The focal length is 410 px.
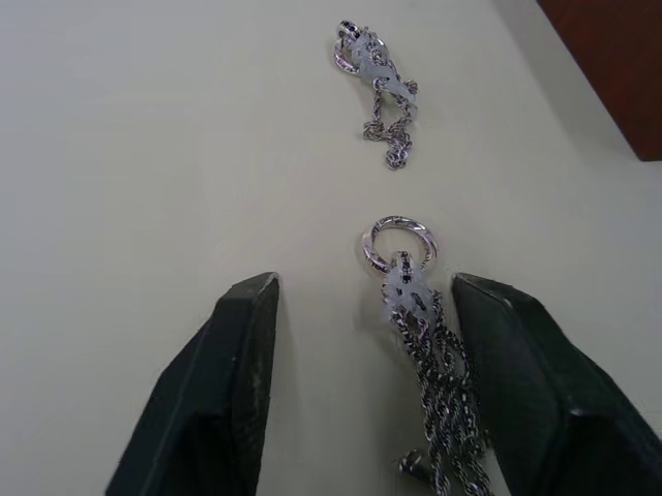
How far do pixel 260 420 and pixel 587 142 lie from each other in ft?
0.457

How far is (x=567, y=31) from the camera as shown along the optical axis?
6.37 inches

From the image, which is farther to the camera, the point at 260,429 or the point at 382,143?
the point at 382,143

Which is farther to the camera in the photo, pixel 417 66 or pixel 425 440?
pixel 417 66

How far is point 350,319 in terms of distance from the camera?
0.103 metres

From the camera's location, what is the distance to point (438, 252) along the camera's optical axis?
4.43 inches

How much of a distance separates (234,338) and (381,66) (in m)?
0.107

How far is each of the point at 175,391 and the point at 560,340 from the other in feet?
0.203

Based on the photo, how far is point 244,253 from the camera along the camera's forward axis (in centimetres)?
10.6

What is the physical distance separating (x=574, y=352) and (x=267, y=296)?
0.189 feet

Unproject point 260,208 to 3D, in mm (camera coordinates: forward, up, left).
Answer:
(114, 10, 20)

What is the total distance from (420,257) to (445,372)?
1.31 inches

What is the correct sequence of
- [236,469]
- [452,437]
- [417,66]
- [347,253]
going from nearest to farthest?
[236,469] → [452,437] → [347,253] → [417,66]

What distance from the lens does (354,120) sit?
136mm

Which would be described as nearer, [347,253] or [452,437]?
[452,437]

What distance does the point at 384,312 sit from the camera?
0.104 m

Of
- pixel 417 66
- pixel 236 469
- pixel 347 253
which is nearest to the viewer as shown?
pixel 236 469

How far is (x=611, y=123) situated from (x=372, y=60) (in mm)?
89

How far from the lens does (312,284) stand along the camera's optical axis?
0.351ft

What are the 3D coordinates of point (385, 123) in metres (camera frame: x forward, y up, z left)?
(0.135, 0.040, -0.018)

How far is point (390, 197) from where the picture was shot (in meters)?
0.122

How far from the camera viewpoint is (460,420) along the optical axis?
86 millimetres

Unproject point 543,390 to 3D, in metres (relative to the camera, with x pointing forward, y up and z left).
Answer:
(0.062, -0.022, -0.033)
